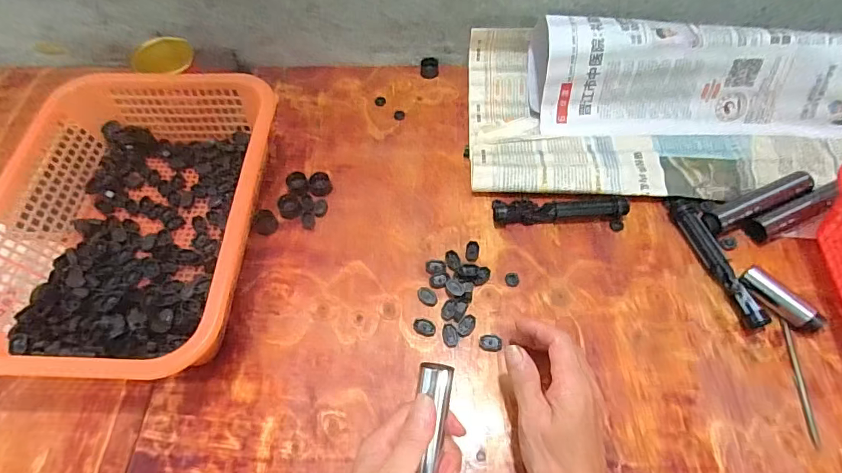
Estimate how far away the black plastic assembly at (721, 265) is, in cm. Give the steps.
Edge pixels: (677, 198), (758, 329)
True size ≈ 15.8 cm
Size in the image = sqrt((758 - 677)^2 + (329 - 198)^2) = 154 px
Focal length ≈ 460 px
Distance = focal length * true size / size in the image = 460 * 15.8 / 154 = 47.2 cm
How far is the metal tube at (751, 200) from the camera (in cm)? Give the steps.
Edge pixels: (706, 225), (809, 175)
True size ≈ 12.5 cm
Size in the image = sqrt((809 - 706)^2 + (225 - 175)^2) = 114 px
Distance = focal length * true size / size in the image = 460 * 12.5 / 114 = 50.4 cm
